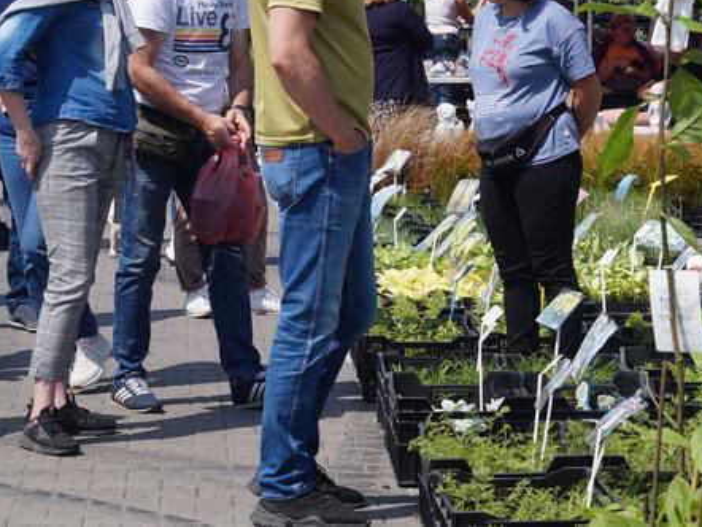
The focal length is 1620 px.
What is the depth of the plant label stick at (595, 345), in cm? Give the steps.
Edges: (612, 319), (571, 375)
True size ≈ 20.9 cm
Apparent size = √((612 - 571)² + (375 - 319)²) = 69 px
Depth = focal length × true size / apparent size = 1620 × 20.9 / 69 = 490.7 cm
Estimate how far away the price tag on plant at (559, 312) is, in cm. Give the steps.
Edges: (575, 290), (545, 328)
True size ≈ 16.5 cm
Apparent size = √((575 - 545)² + (328 - 290)²) = 48 px
Depth = focal length × true size / apparent size = 1620 × 16.5 / 48 = 556.9 cm
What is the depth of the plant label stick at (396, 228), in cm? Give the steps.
Edges: (403, 207), (394, 246)
True size ≈ 22.5 cm
Apparent size = √((403 - 394)² + (246 - 207)²) = 40 px
Depth = focal length × true size / apparent size = 1620 × 22.5 / 40 = 911.2 cm
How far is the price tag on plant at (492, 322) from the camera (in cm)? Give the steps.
Edges: (499, 305), (480, 341)
True size ≈ 14.4 cm
Apparent size = √((499 - 480)² + (341 - 305)²) = 41 px
Depth = focal length × true size / apparent size = 1620 × 14.4 / 41 = 569.0 cm
